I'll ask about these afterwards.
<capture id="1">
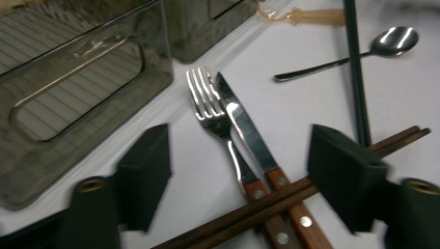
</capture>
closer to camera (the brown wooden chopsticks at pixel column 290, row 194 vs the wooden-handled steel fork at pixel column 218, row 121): brown wooden chopsticks
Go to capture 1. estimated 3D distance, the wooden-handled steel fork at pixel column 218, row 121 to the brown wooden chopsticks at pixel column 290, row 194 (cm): 7.6
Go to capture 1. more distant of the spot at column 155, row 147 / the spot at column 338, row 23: spot at column 338, row 23
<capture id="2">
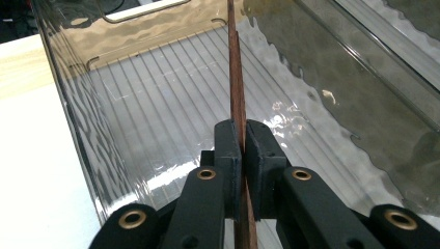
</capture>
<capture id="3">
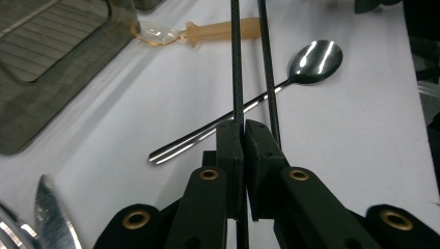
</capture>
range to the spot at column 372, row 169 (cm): 15.7
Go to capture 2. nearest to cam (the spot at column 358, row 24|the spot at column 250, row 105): spot at column 358, row 24
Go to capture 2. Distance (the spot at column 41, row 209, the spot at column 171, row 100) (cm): 12.0
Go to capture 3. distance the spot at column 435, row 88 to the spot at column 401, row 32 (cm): 98.6
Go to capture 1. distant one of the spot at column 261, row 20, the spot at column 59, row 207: spot at column 261, row 20
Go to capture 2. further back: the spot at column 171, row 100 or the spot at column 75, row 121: spot at column 171, row 100
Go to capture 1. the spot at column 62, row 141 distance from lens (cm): 13.6
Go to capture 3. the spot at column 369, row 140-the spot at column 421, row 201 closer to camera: spot at column 421, row 201
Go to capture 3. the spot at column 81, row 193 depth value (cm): 13.4
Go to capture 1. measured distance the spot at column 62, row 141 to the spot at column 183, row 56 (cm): 13.0
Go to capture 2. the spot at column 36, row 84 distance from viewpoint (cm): 19.9
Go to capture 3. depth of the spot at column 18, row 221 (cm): 12.3
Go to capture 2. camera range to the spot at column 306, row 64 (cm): 17.3
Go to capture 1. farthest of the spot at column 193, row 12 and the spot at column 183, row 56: spot at column 183, row 56
